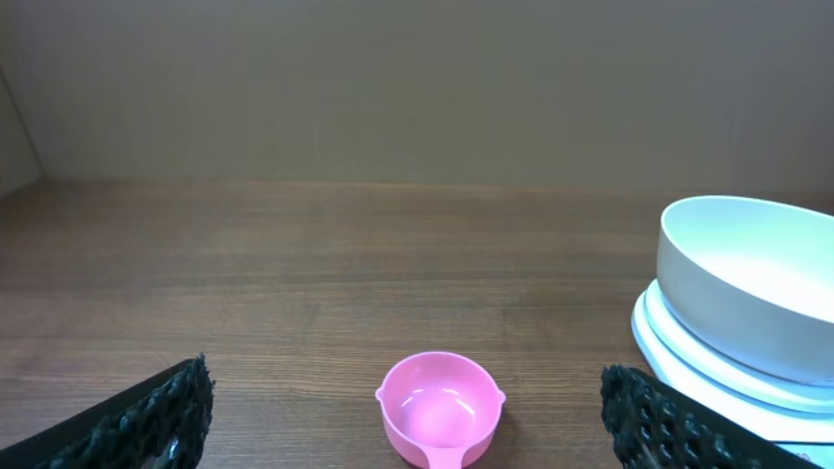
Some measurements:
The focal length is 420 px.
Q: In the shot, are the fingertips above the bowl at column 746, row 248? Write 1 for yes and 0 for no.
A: 0.
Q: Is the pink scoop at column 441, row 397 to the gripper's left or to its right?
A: Right, that's it.
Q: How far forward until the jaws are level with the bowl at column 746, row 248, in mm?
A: 246 millimetres.
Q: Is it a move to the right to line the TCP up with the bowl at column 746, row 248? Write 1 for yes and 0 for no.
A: 1
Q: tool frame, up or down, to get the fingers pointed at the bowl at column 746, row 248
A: The gripper should go down.
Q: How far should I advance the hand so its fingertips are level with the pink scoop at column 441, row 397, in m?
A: 0.140 metres ahead.
